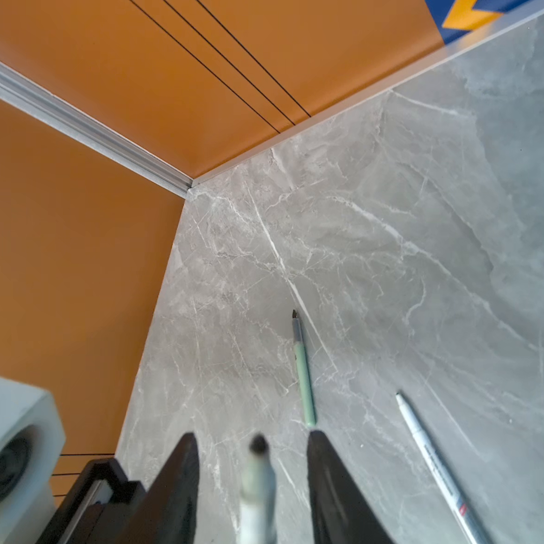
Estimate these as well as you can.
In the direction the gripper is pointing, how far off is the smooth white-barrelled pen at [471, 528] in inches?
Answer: 2.0 inches.
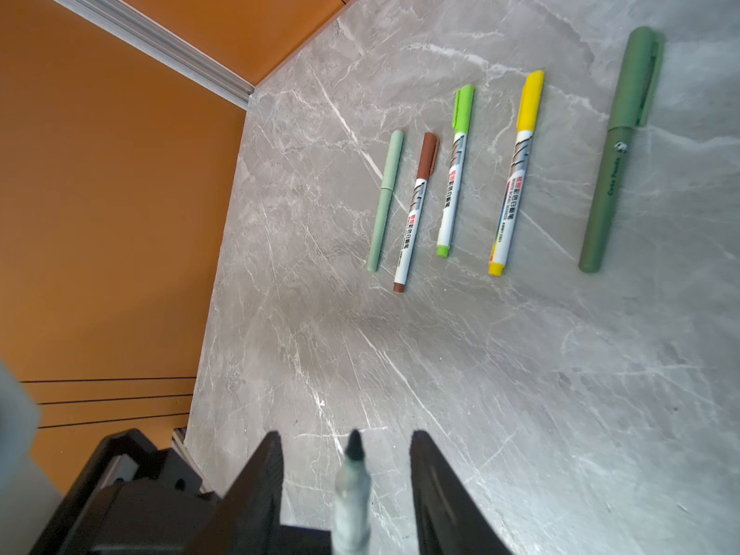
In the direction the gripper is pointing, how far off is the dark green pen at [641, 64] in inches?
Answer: 6.0 inches.
